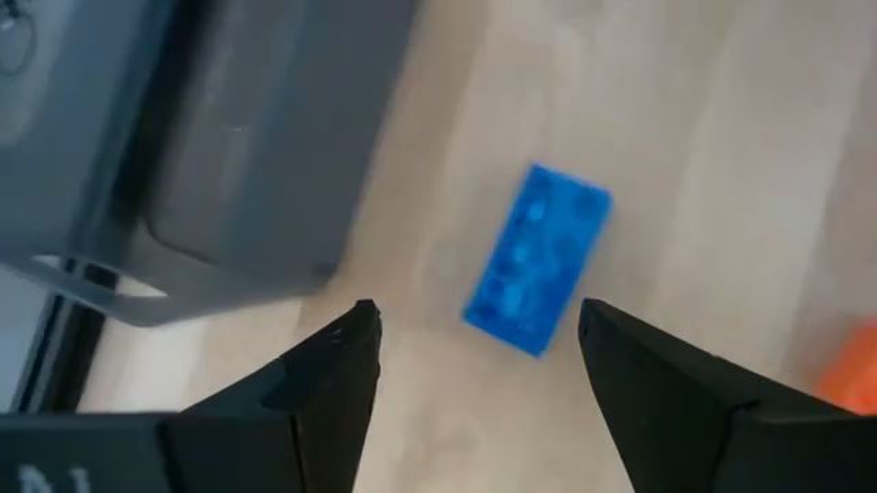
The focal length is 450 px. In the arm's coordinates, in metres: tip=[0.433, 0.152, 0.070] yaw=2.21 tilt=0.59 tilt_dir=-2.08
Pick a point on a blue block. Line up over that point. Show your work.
Blue block: pixel (539, 258)
Spot straight below the gripper: (508, 330)
Gap right in the image: about 0.012 m
Gap up in the image: about 0.025 m
Image right, in the arm's axes = (cos(yaw), sin(yaw)) = (cos(2.21), sin(2.21)) = (-0.597, 0.803)
Image up, in the arm's axes = (-sin(yaw), cos(yaw)) = (-0.803, -0.597)
Move = gap right * image right + gap up * image up = 0.012 * (-0.597, 0.803) + 0.025 * (-0.803, -0.597) = (-0.027, -0.005) m
Target = tip + move = (0.433, 0.152) + (-0.027, -0.005) = (0.406, 0.147) m
Length of the move = sqrt((-0.027)^2 + (-0.005)^2) = 0.027 m
Lined up before moving (within 0.02 m)? 0.027 >= 0.02, so no
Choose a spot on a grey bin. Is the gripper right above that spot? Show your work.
Grey bin: pixel (247, 137)
Spot straight below the gripper: (508, 330)
Gap right in the image: about -0.128 m
Gap up in the image: about 0.094 m
Image right, in the arm's axes = (cos(yaw), sin(yaw)) = (cos(2.21), sin(2.21)) = (-0.597, 0.803)
Image up, in the arm's axes = (-sin(yaw), cos(yaw)) = (-0.803, -0.597)
Move = gap right * image right + gap up * image up = -0.128 * (-0.597, 0.803) + 0.094 * (-0.803, -0.597) = (0.001, -0.159) m
Target = tip + move = (0.433, 0.152) + (0.001, -0.159) = (0.434, -0.007) m
Length of the move = sqrt(0.001^2 + (-0.159)^2) = 0.159 m
Lined up (within 0.02 m)? 0.159 >= 0.02, so no
